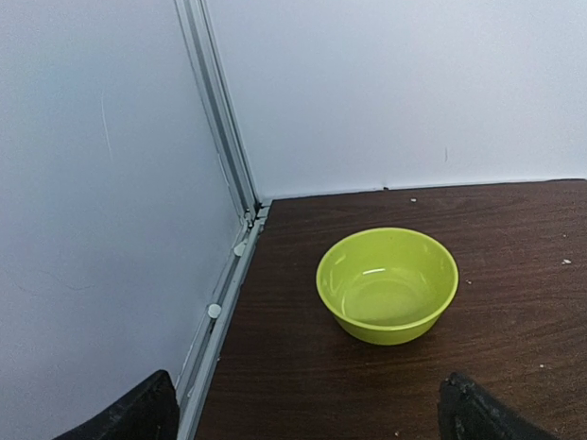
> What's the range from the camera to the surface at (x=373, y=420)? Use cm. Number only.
19.0
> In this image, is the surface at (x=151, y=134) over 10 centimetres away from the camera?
yes
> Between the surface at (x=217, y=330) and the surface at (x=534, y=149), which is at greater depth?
surface at (x=534, y=149)
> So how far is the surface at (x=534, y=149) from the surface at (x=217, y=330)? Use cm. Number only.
50.9
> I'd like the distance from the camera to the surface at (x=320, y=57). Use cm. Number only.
38.0
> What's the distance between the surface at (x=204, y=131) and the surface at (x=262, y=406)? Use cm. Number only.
33.9
